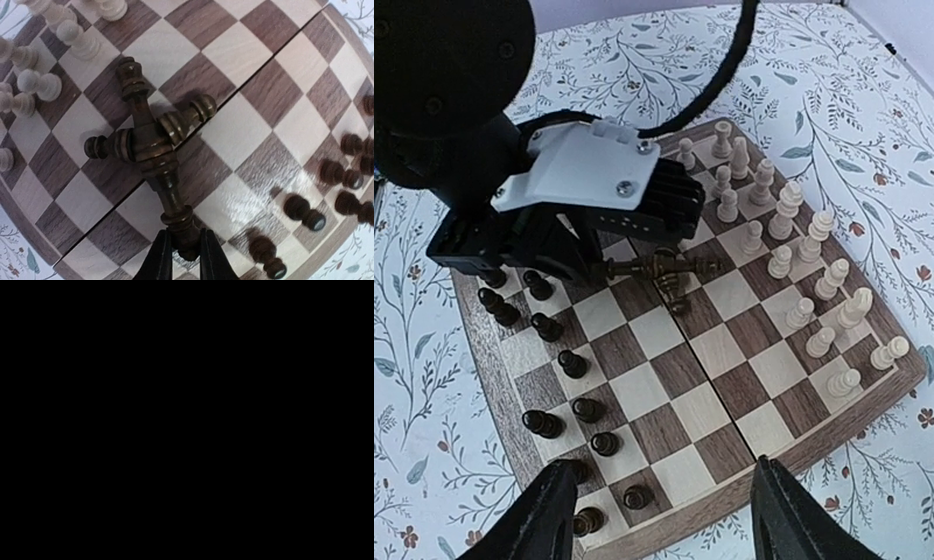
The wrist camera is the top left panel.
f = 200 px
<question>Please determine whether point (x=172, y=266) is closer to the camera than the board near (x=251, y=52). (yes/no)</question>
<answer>yes</answer>
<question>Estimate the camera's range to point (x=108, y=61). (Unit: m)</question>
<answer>0.098</answer>
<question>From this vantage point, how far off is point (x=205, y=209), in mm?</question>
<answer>101</answer>
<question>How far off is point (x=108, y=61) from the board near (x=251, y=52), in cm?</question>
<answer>7.8</answer>
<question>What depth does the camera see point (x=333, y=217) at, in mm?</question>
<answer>104</answer>
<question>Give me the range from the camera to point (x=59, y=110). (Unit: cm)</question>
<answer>9.9</answer>
